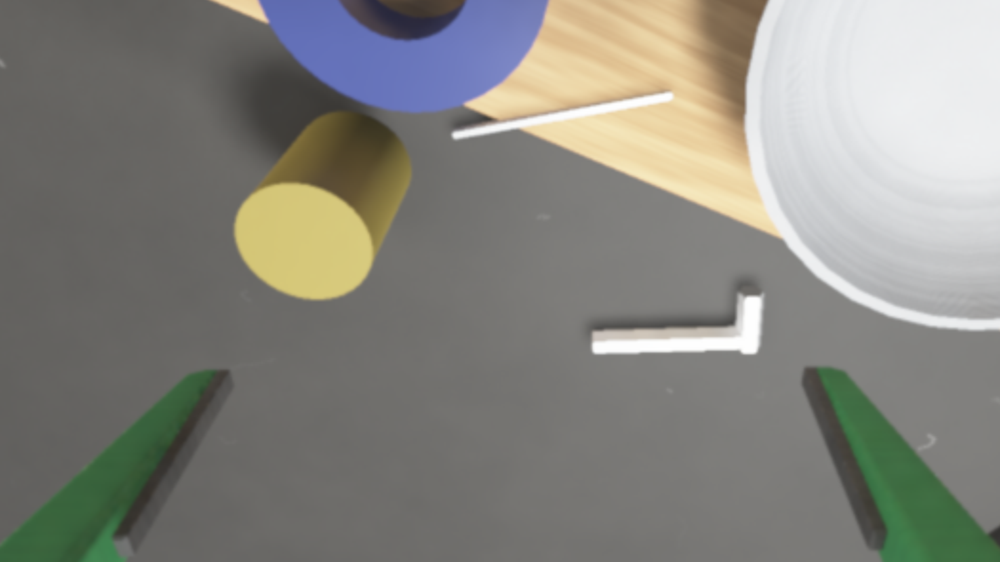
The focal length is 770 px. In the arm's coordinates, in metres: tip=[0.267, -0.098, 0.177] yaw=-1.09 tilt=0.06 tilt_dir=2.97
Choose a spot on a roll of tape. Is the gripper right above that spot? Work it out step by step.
Roll of tape: at (380, 37)
Where the gripper would land: (549, 161)
Offset right in the image ≈ -0.037 m
Offset up in the image ≈ 0.041 m
Image right, in the arm's axes = (cos(yaw), sin(yaw)) = (cos(-1.09), sin(-1.09)) = (0.462, -0.887)
Image up, in the arm's axes = (-sin(yaw), cos(yaw)) = (0.887, 0.462)
Move = offset right × image right + offset up × image up = -0.037 × (0.462, -0.887) + 0.041 × (0.887, 0.462) = (0.019, 0.052) m
Target = tip + move = (0.267, -0.098) + (0.019, 0.052) = (0.286, -0.046) m
Length of the move = √(0.019² + 0.052²) = 0.055 m
Lined up (within 0.02 m)? 0.055 ≥ 0.02, so no
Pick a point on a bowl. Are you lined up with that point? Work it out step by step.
Bowl: at (983, 98)
Where the gripper would land: (549, 161)
Offset right in the image ≈ 0.112 m
Offset up in the image ≈ 0.023 m
Image right, in the arm's axes = (cos(yaw), sin(yaw)) = (cos(-1.09), sin(-1.09)) = (0.462, -0.887)
Image up, in the arm's axes = (-sin(yaw), cos(yaw)) = (0.887, 0.462)
Move = offset right × image right + offset up × image up = 0.112 × (0.462, -0.887) + 0.023 × (0.887, 0.462) = (0.072, -0.089) m
Target = tip + move = (0.267, -0.098) + (0.072, -0.089) = (0.339, -0.187) m
Length of the move = √(0.072² + (-0.089)²) = 0.114 m
Lined up (within 0.02 m)? 0.114 ≥ 0.02, so no
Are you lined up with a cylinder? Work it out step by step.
Cylinder: at (324, 206)
Where the gripper would land: (549, 161)
Offset right in the image ≈ -0.049 m
Offset up in the image ≈ 0.008 m (as if seen from straight overhead; perspective puts the point's pixel below the landing spot)
Image right, in the arm's axes = (cos(yaw), sin(yaw)) = (cos(-1.09), sin(-1.09)) = (0.462, -0.887)
Image up, in the arm's axes = (-sin(yaw), cos(yaw)) = (0.887, 0.462)
Move = offset right × image right + offset up × image up = -0.049 × (0.462, -0.887) + 0.008 × (0.887, 0.462) = (-0.016, 0.047) m
Target = tip + move = (0.267, -0.098) + (-0.016, 0.047) = (0.251, -0.051) m
Length of the move = √((-0.016)² + 0.047²) = 0.050 m
Lined up (within 0.02 m)? 0.050 ≥ 0.02, so no
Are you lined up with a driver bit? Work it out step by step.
Driver bit: at (562, 113)
Where the gripper would land: (549, 161)
Offset right in the image ≈ 0.004 m
Offset up in the image ≈ 0.016 m
Image right, in the arm's axes = (cos(yaw), sin(yaw)) = (cos(-1.09), sin(-1.09)) = (0.462, -0.887)
Image up, in the arm's axes = (-sin(yaw), cos(yaw)) = (0.887, 0.462)
Move = offset right × image right + offset up × image up = 0.004 × (0.462, -0.887) + 0.016 × (0.887, 0.462) = (0.016, 0.004) m
Target = tip + move = (0.267, -0.098) + (0.016, 0.004) = (0.283, -0.094) m
Length of the move = √(0.016² + 0.004²) = 0.016 m
Lined up (within 0.02 m)? 0.016 < 0.02, so yes
